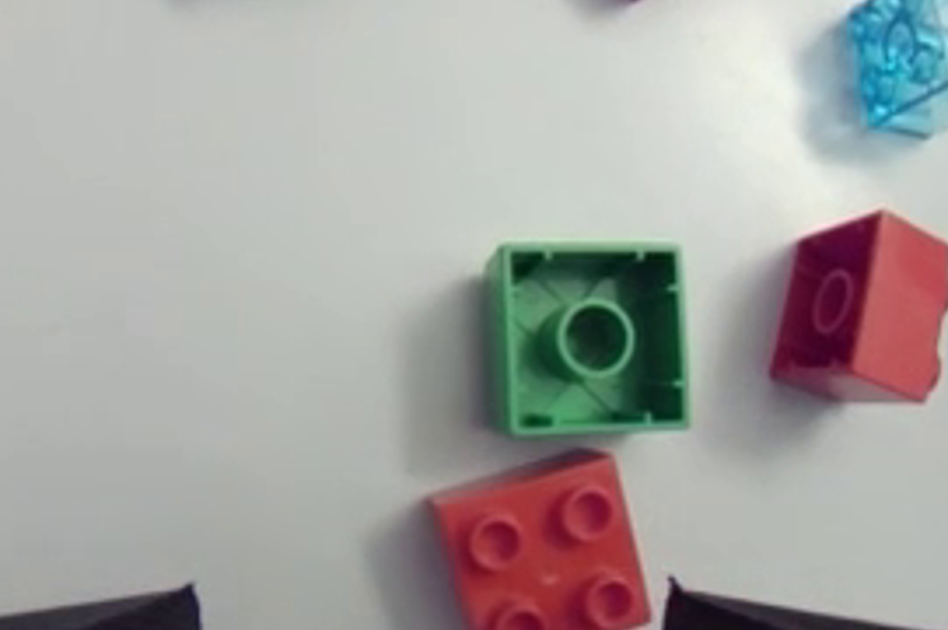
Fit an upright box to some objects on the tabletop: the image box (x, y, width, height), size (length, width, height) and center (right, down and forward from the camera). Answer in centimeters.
1. green toy brick: [486, 245, 203, 193], [3.5, 3.2, 2.5], [1.9, 0.4, 14.0] cm

